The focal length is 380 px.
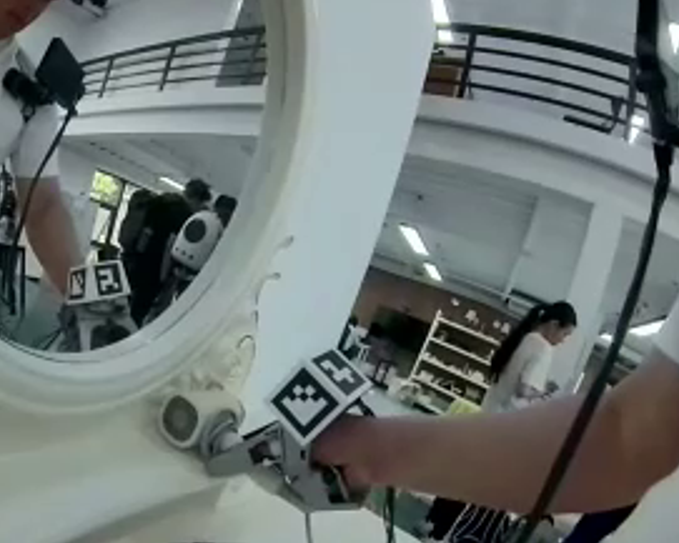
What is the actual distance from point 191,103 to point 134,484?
4.222 metres

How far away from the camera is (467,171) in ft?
11.114

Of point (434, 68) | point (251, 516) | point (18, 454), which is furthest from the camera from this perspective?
point (434, 68)

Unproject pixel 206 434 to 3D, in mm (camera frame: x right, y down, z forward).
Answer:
(-155, 201, 420)

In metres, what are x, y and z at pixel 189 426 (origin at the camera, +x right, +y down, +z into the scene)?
(-0.180, 0.194, 0.422)

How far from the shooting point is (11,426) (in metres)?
0.237

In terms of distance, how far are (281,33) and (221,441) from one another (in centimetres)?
57.1

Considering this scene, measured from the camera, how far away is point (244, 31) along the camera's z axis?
3.995 meters

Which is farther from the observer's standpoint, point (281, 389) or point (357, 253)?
point (357, 253)

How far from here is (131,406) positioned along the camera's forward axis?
1.270 feet

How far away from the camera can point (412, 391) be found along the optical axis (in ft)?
16.719

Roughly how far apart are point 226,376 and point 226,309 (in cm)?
13.0

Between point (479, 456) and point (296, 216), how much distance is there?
445 mm

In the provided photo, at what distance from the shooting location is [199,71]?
401.5cm

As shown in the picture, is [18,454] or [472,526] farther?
[472,526]

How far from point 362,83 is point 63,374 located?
0.748m

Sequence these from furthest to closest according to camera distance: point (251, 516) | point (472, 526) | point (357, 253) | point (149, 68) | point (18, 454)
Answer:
1. point (149, 68)
2. point (472, 526)
3. point (357, 253)
4. point (251, 516)
5. point (18, 454)

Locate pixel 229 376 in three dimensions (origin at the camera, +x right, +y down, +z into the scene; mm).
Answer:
(-171, 167, 580)

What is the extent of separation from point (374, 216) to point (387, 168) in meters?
0.135

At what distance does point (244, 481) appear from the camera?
506 millimetres

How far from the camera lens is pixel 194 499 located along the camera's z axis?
0.399 m

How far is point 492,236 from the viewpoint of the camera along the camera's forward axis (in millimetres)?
4433

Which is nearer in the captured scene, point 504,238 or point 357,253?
point 357,253
